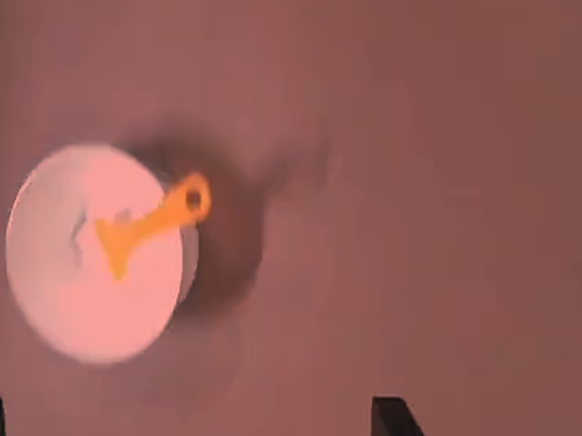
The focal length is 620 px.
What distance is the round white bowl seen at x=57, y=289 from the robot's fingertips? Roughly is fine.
Approximately 25 centimeters
